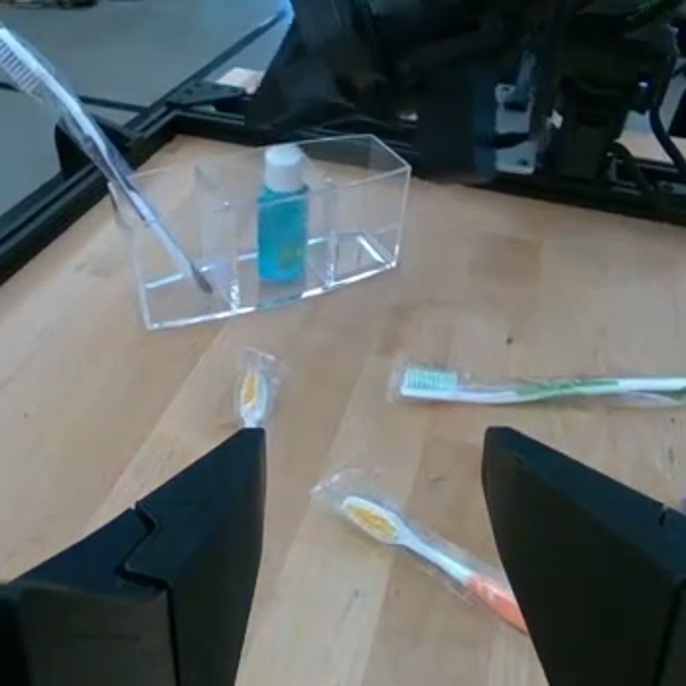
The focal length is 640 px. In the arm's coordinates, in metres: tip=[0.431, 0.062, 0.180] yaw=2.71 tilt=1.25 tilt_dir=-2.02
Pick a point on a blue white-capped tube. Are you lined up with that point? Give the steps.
Blue white-capped tube: at (282, 213)
Spot straight below the gripper: below the picture
Offset right in the picture ≈ -0.024 m
Offset up in the picture ≈ 0.283 m
Picture right, in the arm's axes = (cos(yaw), sin(yaw)) = (cos(2.71), sin(2.71)) = (-0.908, 0.418)
Picture up, in the arm's axes = (-sin(yaw), cos(yaw)) = (-0.418, -0.908)
Move = offset right × picture right + offset up × picture up = -0.024 × (-0.908, 0.418) + 0.283 × (-0.418, -0.908) = (-0.097, -0.267) m
Target = tip + move = (0.431, 0.062) + (-0.097, -0.267) = (0.334, -0.205) m
Length of the move = √((-0.097)² + (-0.267)²) = 0.284 m
Lined up (within 0.02 m)? 0.284 ≥ 0.02, so no
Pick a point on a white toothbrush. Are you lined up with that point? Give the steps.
White toothbrush: at (73, 115)
Spot straight below the gripper: below the picture
Offset right in the picture ≈ -0.140 m
Offset up in the picture ≈ 0.277 m
Picture right, in the arm's axes = (cos(yaw), sin(yaw)) = (cos(2.71), sin(2.71)) = (-0.908, 0.418)
Picture up, in the arm's axes = (-sin(yaw), cos(yaw)) = (-0.418, -0.908)
Move = offset right × picture right + offset up × picture up = -0.140 × (-0.908, 0.418) + 0.277 × (-0.418, -0.908) = (0.011, -0.310) m
Target = tip + move = (0.431, 0.062) + (0.011, -0.310) = (0.442, -0.248) m
Length of the move = √(0.011² + (-0.310)²) = 0.310 m
Lined up (within 0.02 m)? 0.310 ≥ 0.02, so no
